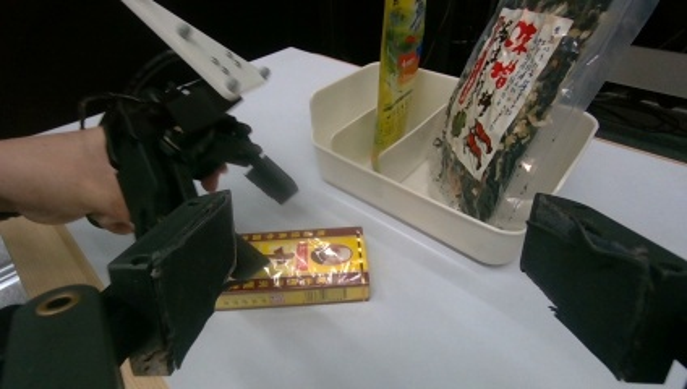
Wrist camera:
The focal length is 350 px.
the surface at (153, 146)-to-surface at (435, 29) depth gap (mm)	1281
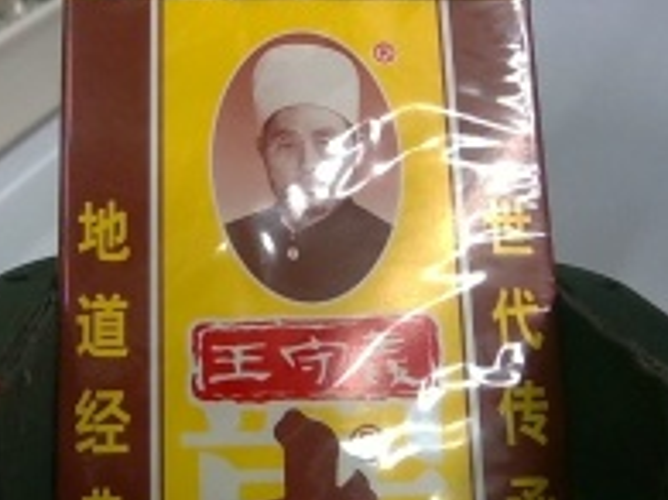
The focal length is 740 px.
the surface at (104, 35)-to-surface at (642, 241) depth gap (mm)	195
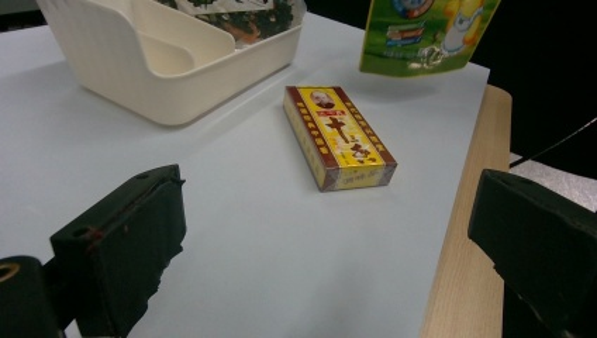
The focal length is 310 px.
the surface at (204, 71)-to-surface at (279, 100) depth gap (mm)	79
